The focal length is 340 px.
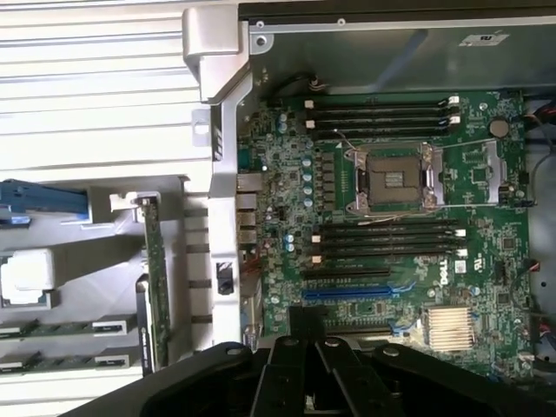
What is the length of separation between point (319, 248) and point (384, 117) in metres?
0.15

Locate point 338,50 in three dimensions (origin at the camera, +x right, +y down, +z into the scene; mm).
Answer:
(45, -119, 250)

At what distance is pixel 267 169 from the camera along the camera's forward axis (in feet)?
1.18

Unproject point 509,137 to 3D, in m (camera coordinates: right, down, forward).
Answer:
(0.245, -0.079, 0.357)

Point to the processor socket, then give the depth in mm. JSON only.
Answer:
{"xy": [390, 182], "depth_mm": 357}

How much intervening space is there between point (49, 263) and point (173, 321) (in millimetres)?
163

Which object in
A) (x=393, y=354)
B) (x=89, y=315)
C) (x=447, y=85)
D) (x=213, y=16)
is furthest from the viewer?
(x=89, y=315)

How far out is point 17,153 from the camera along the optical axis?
383 millimetres

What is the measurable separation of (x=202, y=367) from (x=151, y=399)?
0.055ft

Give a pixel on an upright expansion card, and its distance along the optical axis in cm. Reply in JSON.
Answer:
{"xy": [154, 279], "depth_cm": 31.0}

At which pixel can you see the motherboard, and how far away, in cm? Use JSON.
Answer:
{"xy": [286, 191], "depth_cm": 35.9}

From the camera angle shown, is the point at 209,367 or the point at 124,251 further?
the point at 124,251

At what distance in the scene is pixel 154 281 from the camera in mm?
309

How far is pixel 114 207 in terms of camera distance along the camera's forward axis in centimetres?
25.2

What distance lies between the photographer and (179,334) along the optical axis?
0.36m

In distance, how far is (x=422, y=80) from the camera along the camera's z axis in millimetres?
329

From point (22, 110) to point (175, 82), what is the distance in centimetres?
17.8

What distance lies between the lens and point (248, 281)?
0.30 meters

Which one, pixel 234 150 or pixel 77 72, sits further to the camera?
pixel 77 72

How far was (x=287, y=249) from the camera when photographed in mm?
355
